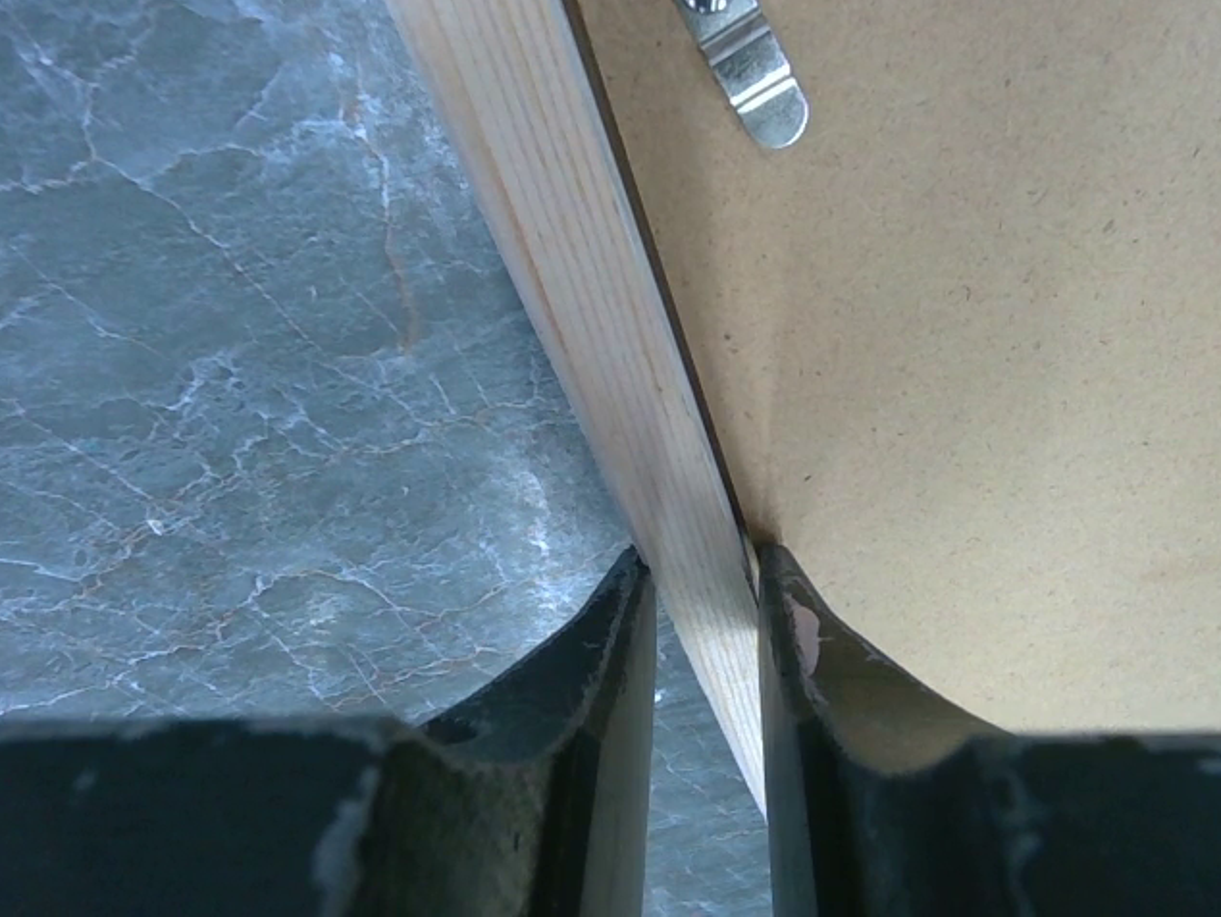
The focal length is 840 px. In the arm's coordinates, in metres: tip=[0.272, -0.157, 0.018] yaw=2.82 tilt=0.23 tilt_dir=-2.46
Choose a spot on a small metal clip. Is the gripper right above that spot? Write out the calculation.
Small metal clip: at (775, 89)
Going straight down, the gripper lands at: (704, 544)
Gap right in the image ≈ 0.011 m
Gap up in the image ≈ 0.078 m
Image right, in the arm's axes = (cos(yaw), sin(yaw)) = (cos(2.82), sin(2.82)) = (-0.949, 0.316)
Image up, in the arm's axes = (-sin(yaw), cos(yaw)) = (-0.316, -0.949)
Move = gap right × image right + gap up × image up = 0.011 × (-0.949, 0.316) + 0.078 × (-0.316, -0.949) = (-0.035, -0.071) m
New position = tip + move = (0.272, -0.157) + (-0.035, -0.071) = (0.237, -0.228) m
Length of the move = √((-0.035)² + (-0.071)²) = 0.079 m
Lined up (within 0.02 m)? 0.079 ≥ 0.02, so no
